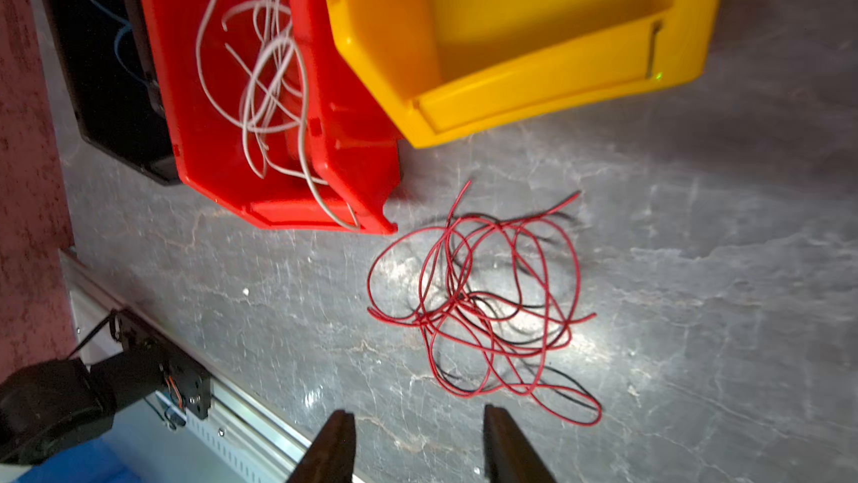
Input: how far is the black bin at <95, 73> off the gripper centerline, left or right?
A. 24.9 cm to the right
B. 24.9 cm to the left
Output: B
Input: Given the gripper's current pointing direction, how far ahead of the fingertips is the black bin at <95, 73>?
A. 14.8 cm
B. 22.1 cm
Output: B
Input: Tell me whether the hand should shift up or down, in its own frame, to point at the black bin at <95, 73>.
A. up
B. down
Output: A
